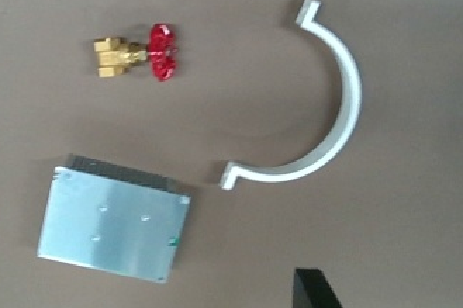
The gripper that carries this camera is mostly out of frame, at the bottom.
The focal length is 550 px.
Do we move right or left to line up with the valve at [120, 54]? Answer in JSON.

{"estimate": "left"}

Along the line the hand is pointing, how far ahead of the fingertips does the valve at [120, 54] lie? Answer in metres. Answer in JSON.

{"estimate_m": 0.340}

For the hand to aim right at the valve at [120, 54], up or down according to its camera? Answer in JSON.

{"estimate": "up"}

